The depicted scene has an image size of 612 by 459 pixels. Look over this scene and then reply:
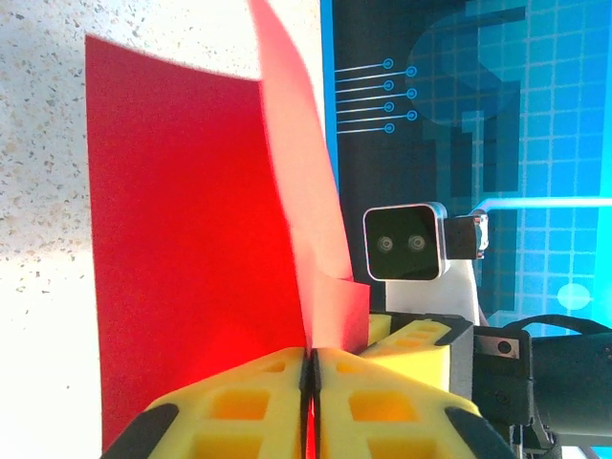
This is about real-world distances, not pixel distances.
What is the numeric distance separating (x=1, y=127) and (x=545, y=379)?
313 millimetres

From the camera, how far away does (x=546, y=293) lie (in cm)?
59.6

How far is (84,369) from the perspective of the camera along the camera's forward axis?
209 mm

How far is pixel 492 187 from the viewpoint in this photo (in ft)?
2.010

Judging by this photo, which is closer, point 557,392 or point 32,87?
point 32,87

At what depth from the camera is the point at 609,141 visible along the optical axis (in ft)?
1.792

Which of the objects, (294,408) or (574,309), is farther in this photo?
(574,309)

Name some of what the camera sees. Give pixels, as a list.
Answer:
- red sheet (182, 239)

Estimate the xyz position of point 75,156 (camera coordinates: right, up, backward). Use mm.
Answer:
(-127, 40, -203)

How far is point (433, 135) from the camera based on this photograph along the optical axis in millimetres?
638

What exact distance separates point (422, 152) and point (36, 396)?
2.012ft

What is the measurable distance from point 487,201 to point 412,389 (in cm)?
62.3

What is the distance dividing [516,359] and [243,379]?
154mm

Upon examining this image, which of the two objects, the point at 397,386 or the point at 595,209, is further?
the point at 595,209

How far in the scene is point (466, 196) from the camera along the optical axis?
0.628 meters

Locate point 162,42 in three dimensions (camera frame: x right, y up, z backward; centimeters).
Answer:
(-10.3, 13.3, -26.4)

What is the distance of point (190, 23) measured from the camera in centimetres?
29.3

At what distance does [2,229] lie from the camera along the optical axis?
0.557 ft
